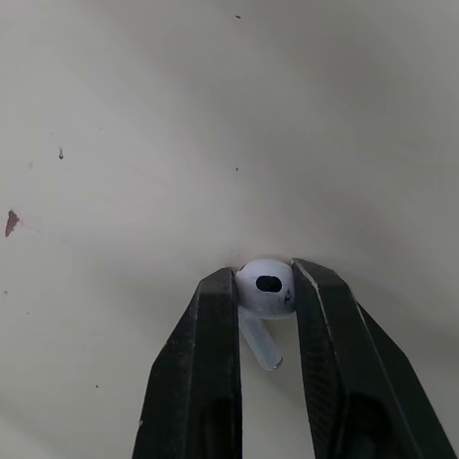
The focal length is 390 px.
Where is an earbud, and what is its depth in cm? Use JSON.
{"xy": [260, 298], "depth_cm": 9.9}
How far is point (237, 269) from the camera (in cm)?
10.4
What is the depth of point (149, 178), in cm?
10.1
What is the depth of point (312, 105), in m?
0.095
